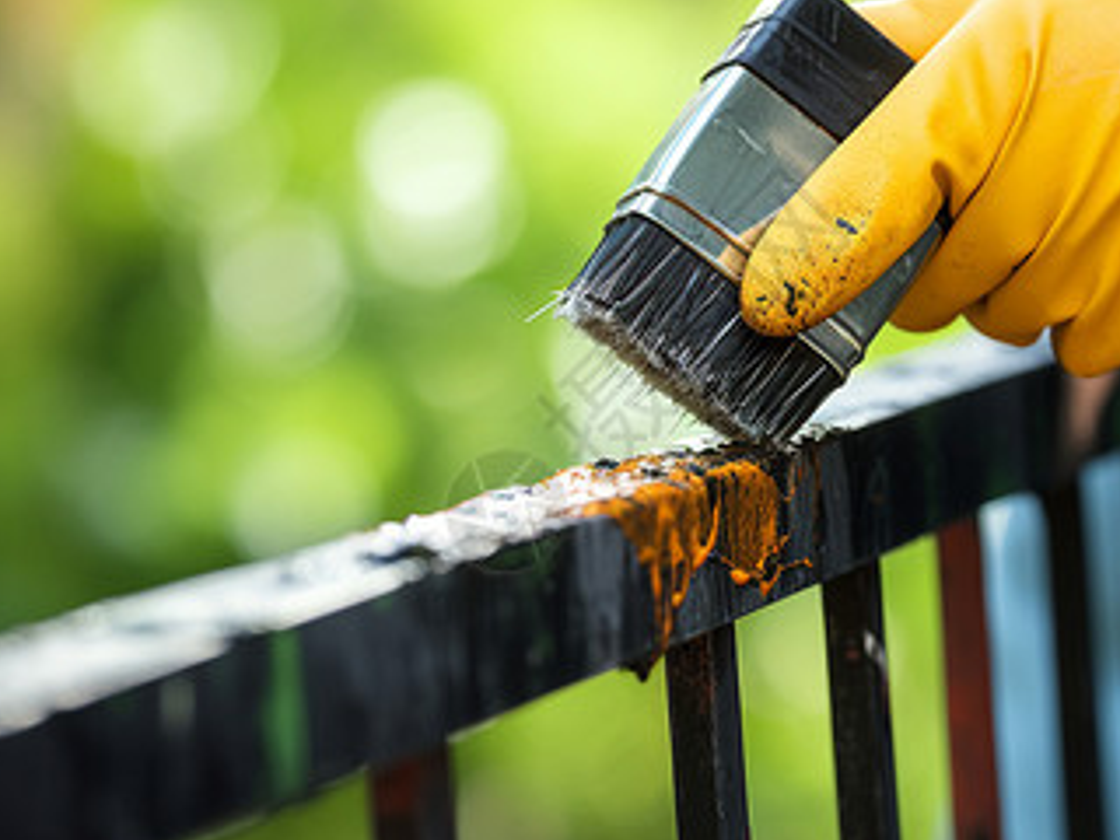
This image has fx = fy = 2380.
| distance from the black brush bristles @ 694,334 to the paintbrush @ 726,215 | 0.030 m |
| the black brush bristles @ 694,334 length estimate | 0.064 m |
